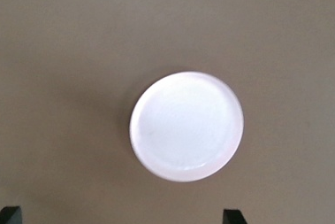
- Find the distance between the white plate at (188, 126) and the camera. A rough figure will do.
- Its depth is about 570 mm.
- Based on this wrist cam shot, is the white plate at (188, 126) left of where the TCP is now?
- nope
